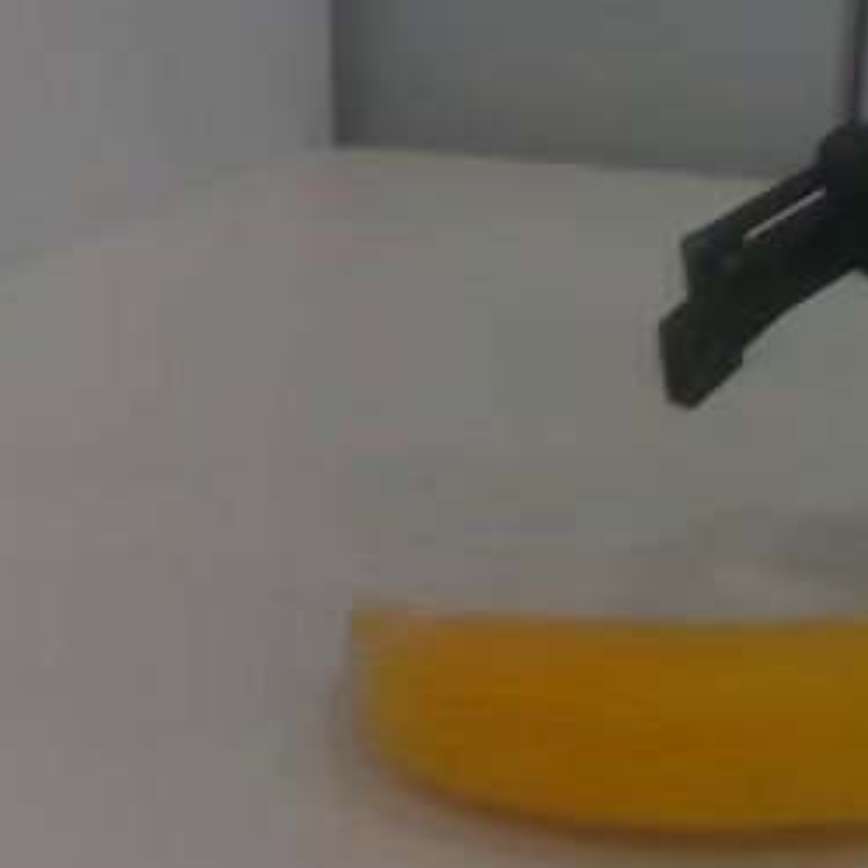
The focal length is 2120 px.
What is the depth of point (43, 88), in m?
0.805
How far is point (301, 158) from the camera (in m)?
0.983
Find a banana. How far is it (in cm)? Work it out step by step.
Pixel: (824, 705)
Edges: (827, 624), (832, 833)
Span in pixels = sqrt((832 - 827)**2 + (833 - 624)**2) = 209 px
True span ~ 3.7 cm
Depth = focal length * true span / span in pixels = 2120 * 3.7 / 209 = 37.5 cm
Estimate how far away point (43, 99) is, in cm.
80.5
